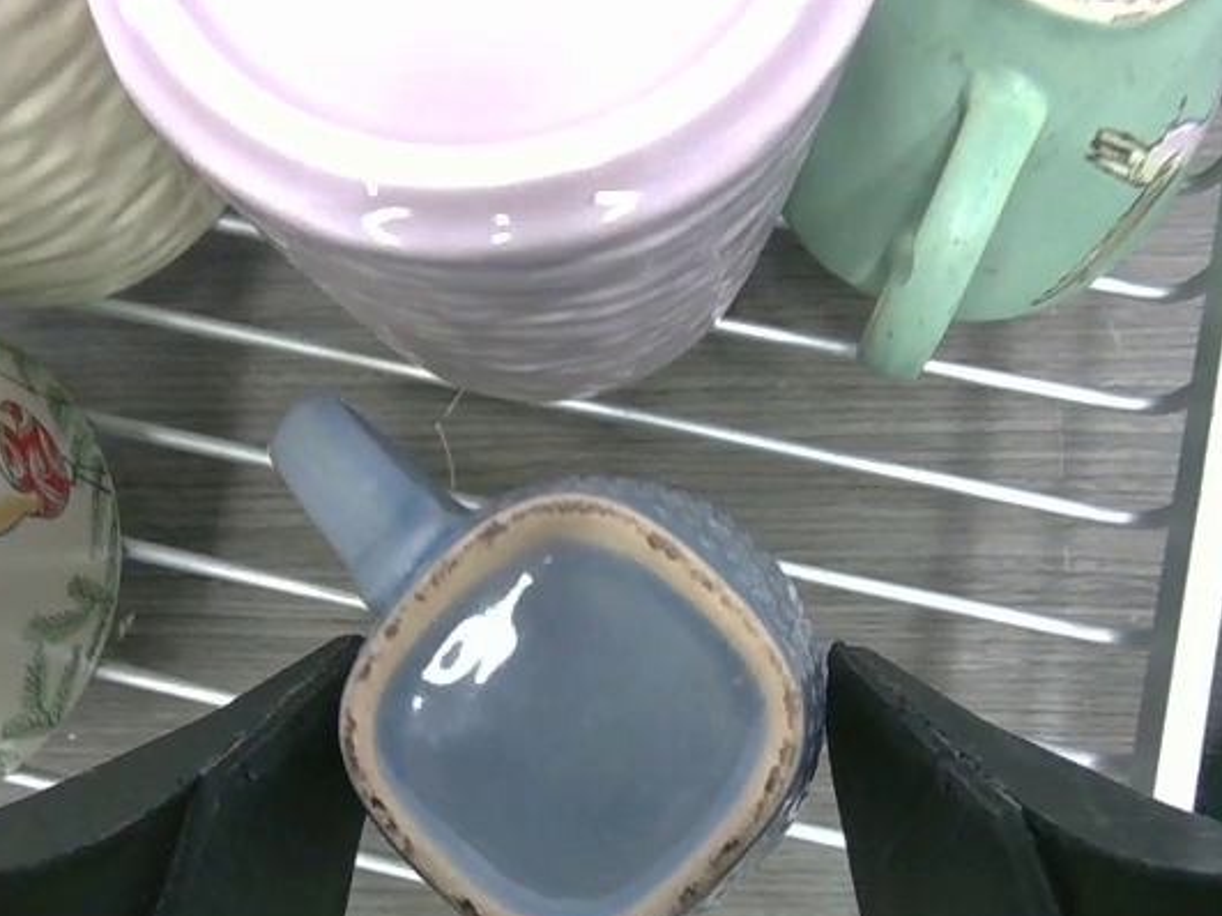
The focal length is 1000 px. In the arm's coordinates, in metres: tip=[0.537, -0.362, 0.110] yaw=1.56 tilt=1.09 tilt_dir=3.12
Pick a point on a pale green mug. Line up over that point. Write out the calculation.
Pale green mug: at (1027, 102)
Spot straight below the gripper: (600, 670)
Gap right in the image ≈ 0.063 m
Gap up in the image ≈ 0.084 m
Image right, in the arm's axes = (cos(yaw), sin(yaw)) = (cos(1.56), sin(1.56)) = (0.011, 1.000)
Image up, in the arm's axes = (-sin(yaw), cos(yaw)) = (-1.000, 0.011)
Move = gap right × image right + gap up × image up = 0.063 × (0.011, 1.000) + 0.084 × (-1.000, 0.011) = (-0.083, 0.064) m
New position = tip + move = (0.537, -0.362) + (-0.083, 0.064) = (0.454, -0.298) m
Length of the move = √((-0.083)² + 0.064²) = 0.105 m
Lined up before the move (within 0.02 m)? 0.105 ≥ 0.02, so no
